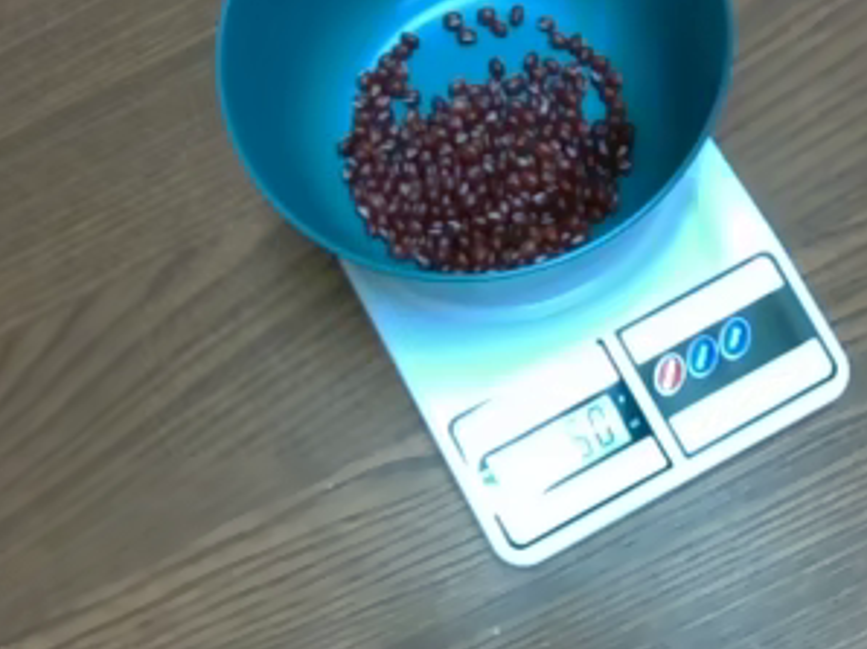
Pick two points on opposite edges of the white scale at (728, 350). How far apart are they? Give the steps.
Actual span ≈ 15.3 cm
Edges: (426, 424), (776, 239)
Apparent span = √((776 - 426)² + (424 - 239)²) = 396 px
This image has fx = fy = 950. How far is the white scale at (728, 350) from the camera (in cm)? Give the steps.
Distance from the camera = focal length × actual span / apparent span = 950 × 15.3 / 396 = 36.7 cm
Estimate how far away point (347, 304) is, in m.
0.40
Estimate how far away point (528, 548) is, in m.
0.36
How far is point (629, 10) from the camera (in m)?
0.35
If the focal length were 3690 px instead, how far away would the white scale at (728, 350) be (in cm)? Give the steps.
Distance from the camera = focal length × actual span / apparent span = 3690 × 15.3 / 396 = 142.6 cm
